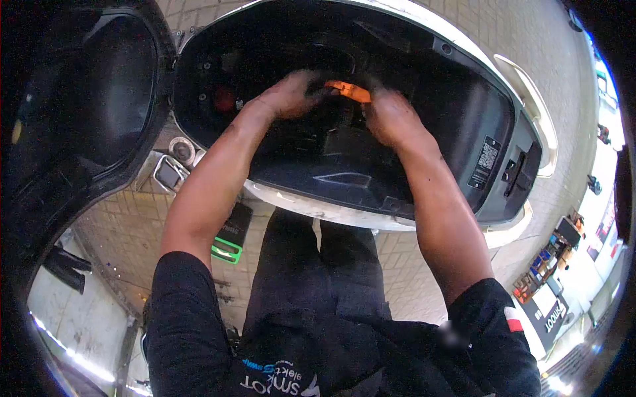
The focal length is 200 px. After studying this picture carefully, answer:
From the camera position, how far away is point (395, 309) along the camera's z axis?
7.260 ft

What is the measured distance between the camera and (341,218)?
0.335 meters

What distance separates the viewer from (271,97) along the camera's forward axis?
0.271m

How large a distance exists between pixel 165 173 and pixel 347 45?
1158 mm

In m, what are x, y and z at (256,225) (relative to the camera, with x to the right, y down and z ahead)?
(-0.444, 0.207, 1.386)

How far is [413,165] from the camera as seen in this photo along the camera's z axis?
0.233m

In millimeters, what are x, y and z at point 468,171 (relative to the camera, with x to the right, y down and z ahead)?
(221, -37, 242)

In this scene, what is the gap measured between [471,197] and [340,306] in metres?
0.329

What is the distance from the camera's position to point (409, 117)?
0.776 ft

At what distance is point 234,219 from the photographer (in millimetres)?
897

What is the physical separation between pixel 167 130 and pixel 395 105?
1.100 meters

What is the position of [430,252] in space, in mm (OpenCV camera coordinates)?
(148, 75, 238)

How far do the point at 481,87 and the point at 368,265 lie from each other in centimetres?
51.1

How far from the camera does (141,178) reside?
0.905 meters

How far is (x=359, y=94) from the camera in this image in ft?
1.021

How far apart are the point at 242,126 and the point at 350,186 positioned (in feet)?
0.615

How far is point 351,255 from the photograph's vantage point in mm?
561
